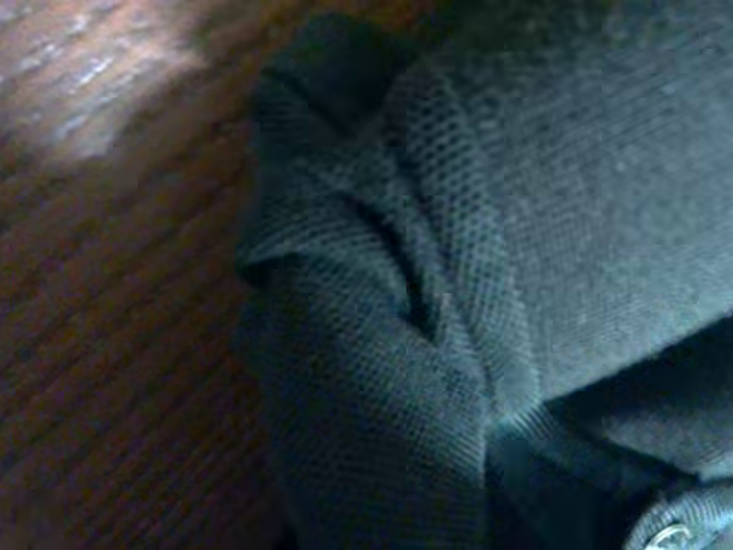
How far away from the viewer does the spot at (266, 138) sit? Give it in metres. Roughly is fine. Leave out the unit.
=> 0.07
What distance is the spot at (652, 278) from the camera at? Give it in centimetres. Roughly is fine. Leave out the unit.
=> 6
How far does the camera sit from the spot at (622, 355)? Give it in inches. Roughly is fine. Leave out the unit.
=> 3
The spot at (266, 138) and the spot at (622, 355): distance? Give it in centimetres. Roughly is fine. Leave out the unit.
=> 6
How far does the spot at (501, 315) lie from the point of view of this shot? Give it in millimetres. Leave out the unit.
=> 59
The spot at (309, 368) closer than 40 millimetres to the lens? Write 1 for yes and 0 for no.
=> 0
